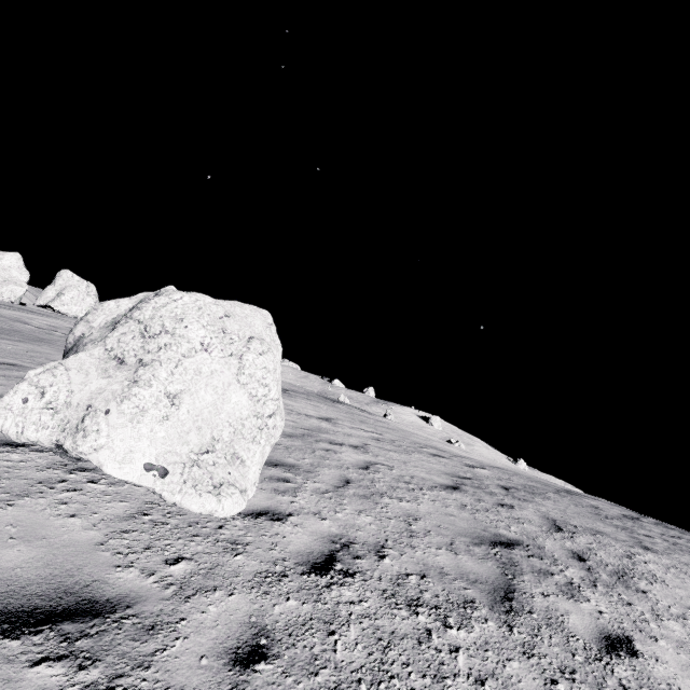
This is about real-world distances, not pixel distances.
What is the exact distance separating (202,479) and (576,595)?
574 cm

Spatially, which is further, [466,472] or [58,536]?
[466,472]

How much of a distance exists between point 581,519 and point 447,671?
7848 mm

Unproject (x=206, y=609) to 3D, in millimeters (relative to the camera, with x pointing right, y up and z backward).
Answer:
(-1074, -2051, -2674)

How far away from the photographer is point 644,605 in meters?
4.78

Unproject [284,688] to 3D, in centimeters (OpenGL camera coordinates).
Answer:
(-39, -222, -223)

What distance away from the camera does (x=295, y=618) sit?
285 centimetres

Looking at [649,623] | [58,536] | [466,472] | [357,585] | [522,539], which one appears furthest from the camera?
[466,472]

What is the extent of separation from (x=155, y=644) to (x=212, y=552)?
1.10 metres

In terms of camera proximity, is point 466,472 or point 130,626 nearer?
point 130,626

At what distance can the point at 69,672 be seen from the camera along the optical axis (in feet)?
6.44

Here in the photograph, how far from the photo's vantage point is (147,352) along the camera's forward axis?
3.61ft

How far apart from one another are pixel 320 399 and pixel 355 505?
1547 centimetres

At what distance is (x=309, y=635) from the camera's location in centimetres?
271

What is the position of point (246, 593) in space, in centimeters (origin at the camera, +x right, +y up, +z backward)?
(-85, -214, -296)

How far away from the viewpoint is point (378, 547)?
4422mm

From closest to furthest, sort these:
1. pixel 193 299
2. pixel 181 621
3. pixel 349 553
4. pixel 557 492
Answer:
pixel 193 299 < pixel 181 621 < pixel 349 553 < pixel 557 492

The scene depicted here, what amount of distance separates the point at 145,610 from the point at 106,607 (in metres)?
0.26

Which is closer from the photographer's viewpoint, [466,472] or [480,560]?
[480,560]

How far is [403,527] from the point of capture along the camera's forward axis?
5.22m

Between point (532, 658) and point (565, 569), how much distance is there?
8.72ft

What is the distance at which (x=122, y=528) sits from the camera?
334cm

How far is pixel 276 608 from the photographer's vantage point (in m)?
2.89
